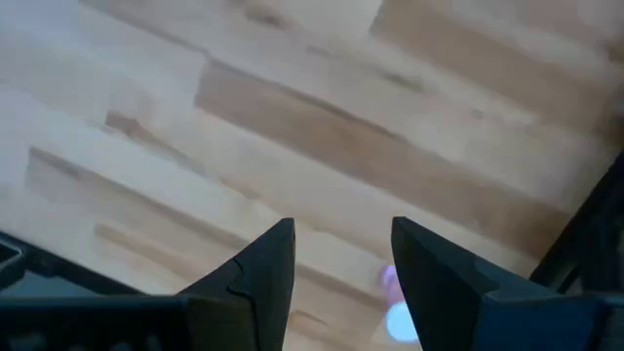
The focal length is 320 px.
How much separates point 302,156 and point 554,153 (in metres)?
0.190

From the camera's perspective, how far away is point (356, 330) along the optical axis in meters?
0.287

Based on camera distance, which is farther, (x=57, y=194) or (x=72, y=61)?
(x=57, y=194)

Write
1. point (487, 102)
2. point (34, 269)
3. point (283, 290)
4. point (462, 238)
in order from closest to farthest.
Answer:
point (283, 290) → point (487, 102) → point (462, 238) → point (34, 269)

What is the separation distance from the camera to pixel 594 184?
239 millimetres

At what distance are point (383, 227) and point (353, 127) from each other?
0.283 feet

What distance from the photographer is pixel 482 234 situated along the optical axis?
25.6cm

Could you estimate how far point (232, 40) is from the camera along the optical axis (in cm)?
22.8

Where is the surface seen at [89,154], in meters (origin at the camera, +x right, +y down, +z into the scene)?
(-0.190, -0.018, 0.258)

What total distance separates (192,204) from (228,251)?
0.167ft

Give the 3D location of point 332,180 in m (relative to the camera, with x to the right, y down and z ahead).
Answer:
(0.011, 0.003, 0.251)

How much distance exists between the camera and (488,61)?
0.221 metres

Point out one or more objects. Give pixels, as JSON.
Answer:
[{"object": "bottle", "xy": [394, 298]}]

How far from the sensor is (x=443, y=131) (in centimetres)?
23.6

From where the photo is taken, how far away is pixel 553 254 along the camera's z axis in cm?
25.0

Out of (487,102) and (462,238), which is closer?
(487,102)

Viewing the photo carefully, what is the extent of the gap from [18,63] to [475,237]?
387mm

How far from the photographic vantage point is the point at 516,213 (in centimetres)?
24.9
